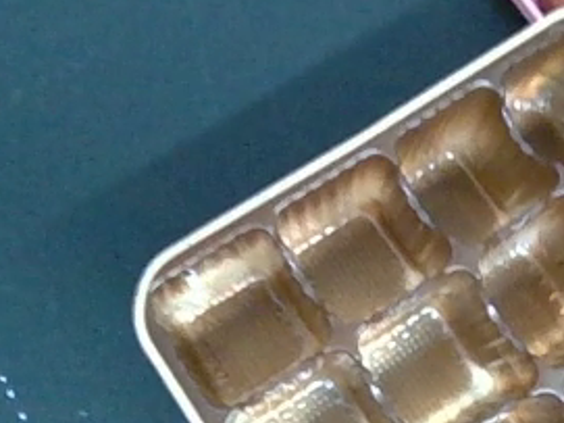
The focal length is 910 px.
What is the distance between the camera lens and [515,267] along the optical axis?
307 mm

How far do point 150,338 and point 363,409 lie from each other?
0.078m

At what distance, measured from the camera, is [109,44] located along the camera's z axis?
1.096ft

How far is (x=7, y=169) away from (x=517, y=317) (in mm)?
184

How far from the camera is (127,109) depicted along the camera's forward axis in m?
0.328

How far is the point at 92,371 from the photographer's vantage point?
30.5 cm

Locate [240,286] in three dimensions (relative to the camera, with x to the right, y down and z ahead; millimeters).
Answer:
(-13, 23, 284)

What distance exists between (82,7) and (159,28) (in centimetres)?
2.9

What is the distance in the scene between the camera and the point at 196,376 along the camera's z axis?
0.880ft

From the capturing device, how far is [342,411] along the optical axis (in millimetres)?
299

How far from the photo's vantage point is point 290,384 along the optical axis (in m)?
0.279

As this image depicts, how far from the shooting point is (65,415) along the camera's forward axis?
30.2cm

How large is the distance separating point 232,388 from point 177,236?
0.060 m

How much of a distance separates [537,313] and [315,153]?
0.096 m

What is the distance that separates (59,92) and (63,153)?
0.023 m

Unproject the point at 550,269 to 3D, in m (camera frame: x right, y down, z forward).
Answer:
(0.092, 0.020, 0.305)

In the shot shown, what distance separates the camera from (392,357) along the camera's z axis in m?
0.290

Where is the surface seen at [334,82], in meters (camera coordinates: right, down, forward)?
(0.019, -0.048, 0.335)
